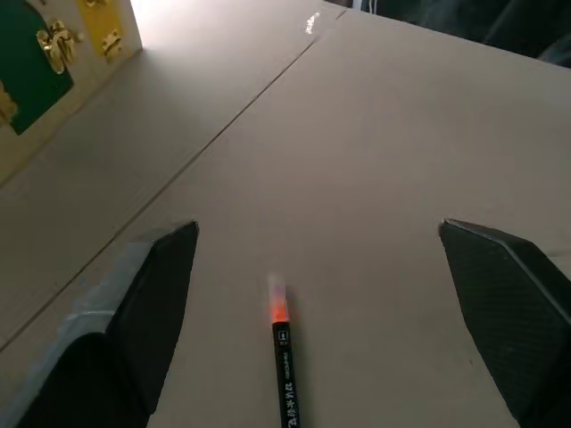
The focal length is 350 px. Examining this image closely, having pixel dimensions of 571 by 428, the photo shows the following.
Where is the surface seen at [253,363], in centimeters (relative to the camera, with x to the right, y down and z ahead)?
(-1.8, 8.3, 19.7)

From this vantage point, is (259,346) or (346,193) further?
(346,193)

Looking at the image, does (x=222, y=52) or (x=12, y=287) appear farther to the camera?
(x=222, y=52)

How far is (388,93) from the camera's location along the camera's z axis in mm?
352

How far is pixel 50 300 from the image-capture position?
0.21m

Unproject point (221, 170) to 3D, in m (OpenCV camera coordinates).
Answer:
(-0.050, -0.036, 0.278)

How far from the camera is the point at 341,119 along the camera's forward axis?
0.32m

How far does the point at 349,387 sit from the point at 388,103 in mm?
262

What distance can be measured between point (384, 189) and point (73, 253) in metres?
0.23

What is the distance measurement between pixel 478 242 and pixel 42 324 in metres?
0.23

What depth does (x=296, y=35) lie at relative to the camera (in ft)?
1.32

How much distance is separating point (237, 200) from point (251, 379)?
0.411 ft

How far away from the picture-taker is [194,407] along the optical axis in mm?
181

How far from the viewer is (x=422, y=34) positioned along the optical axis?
0.43 meters

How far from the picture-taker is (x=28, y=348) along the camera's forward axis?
0.19 m

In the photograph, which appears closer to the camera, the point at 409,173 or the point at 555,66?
the point at 409,173

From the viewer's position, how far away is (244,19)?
1.365 ft

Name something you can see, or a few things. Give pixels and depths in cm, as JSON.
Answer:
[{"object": "pen", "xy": [285, 374], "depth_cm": 18.9}]
